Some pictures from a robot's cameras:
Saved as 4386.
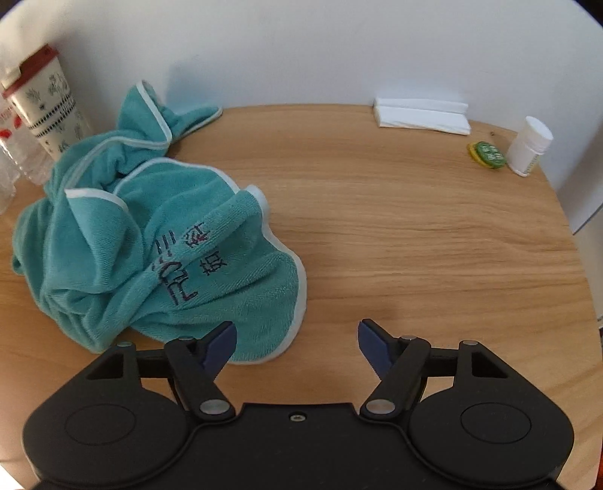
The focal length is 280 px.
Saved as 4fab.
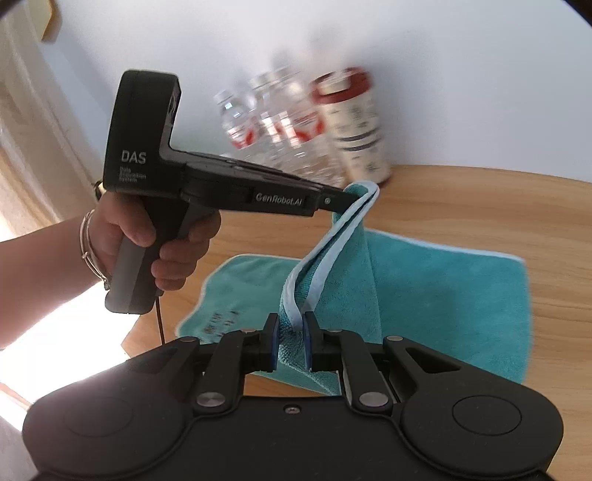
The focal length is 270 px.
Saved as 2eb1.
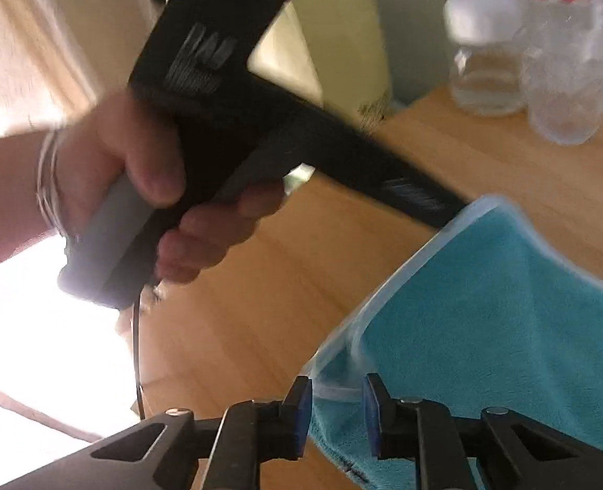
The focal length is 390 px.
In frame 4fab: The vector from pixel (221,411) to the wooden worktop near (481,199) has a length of 398 millimeters.
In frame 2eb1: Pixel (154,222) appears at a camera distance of 153 millimeters.
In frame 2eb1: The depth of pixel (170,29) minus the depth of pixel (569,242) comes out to -108 millimeters.
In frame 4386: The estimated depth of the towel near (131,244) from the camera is 182 millimeters.
